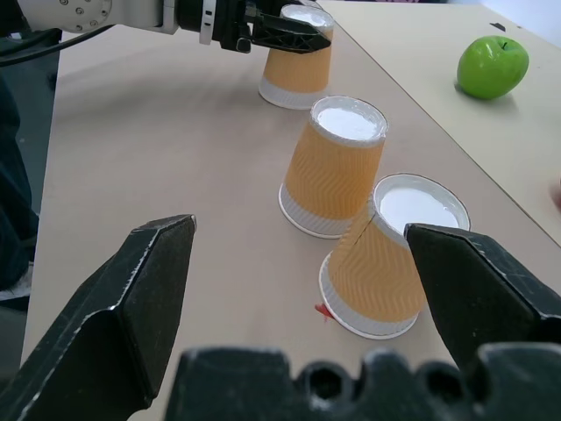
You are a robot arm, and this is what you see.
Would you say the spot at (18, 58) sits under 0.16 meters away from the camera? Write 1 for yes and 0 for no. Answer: 0
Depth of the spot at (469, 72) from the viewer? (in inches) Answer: 17.1 inches
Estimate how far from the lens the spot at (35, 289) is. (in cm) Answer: 21.2 centimeters
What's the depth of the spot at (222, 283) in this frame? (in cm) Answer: 23.7 centimeters
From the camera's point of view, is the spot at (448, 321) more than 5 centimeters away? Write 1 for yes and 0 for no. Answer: 1
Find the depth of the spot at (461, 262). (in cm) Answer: 7.7 centimeters
